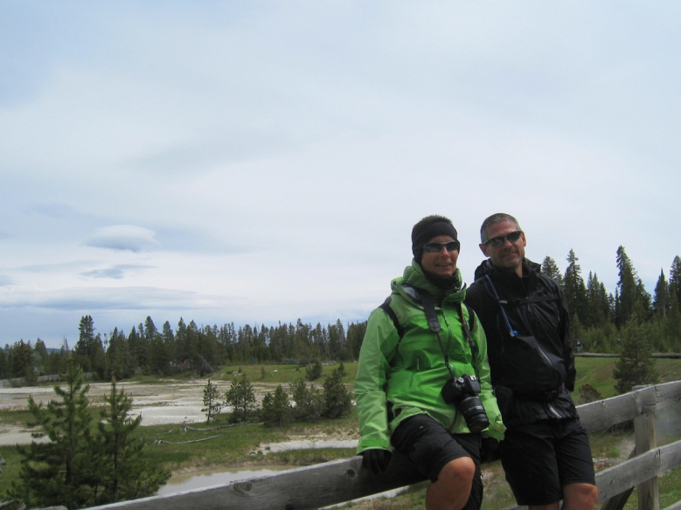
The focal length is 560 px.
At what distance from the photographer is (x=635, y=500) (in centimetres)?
1142

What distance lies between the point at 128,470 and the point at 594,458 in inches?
602

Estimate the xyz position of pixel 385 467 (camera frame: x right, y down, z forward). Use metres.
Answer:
(0.21, 0.97, 2.53)

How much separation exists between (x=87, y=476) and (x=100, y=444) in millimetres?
841

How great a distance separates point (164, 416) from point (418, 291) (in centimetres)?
5242

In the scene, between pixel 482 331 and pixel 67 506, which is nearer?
pixel 482 331

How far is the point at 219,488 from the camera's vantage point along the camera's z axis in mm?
2140

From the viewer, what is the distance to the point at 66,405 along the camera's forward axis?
15.7 metres

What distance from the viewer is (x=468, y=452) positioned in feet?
8.65

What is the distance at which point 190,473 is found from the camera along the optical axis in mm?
29222

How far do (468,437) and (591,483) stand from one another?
3.28 ft

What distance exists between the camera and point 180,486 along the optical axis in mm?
26048

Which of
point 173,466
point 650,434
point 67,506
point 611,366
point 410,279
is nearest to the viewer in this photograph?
point 410,279

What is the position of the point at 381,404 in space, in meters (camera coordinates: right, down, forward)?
(0.19, 0.70, 2.58)

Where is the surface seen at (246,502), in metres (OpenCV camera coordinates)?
(-0.36, 0.98, 2.22)

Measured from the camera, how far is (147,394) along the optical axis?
77826 mm

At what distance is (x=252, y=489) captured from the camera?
2.25 meters

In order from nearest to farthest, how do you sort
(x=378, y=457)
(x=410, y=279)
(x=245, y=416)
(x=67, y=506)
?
(x=378, y=457) < (x=410, y=279) < (x=67, y=506) < (x=245, y=416)

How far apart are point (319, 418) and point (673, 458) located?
45.6 meters

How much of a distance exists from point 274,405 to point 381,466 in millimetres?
45404

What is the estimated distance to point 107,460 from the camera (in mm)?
15468

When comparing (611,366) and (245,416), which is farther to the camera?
(245,416)
